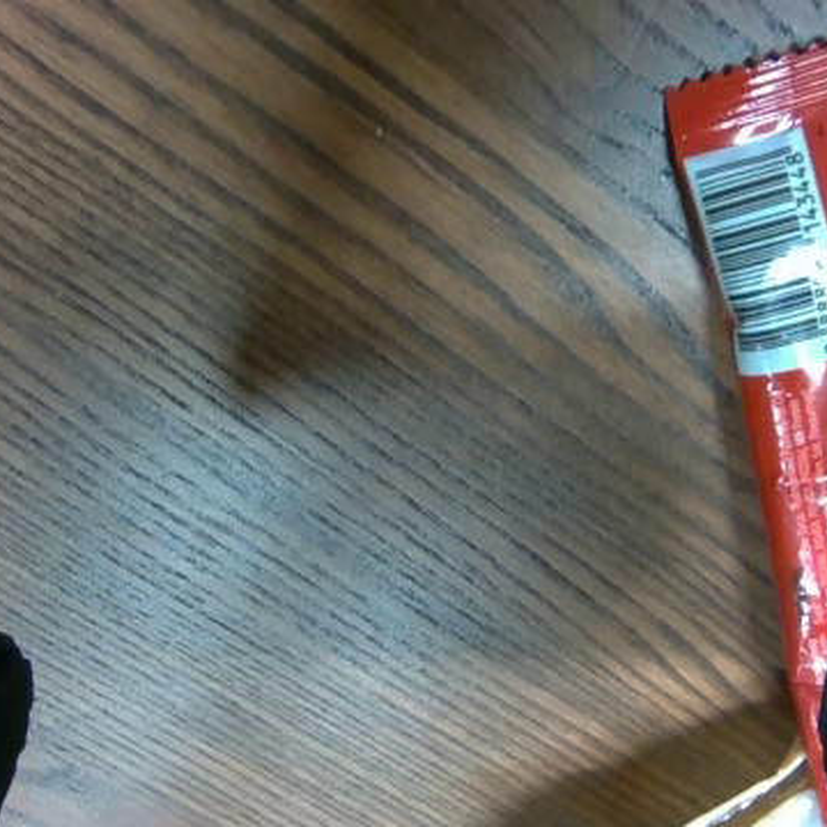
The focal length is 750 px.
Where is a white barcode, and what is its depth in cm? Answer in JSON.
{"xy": [756, 191], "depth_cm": 10.3}
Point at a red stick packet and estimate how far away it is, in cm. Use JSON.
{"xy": [807, 129], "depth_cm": 10.0}
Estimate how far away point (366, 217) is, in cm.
11.4
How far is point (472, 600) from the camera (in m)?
0.138
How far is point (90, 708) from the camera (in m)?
0.157
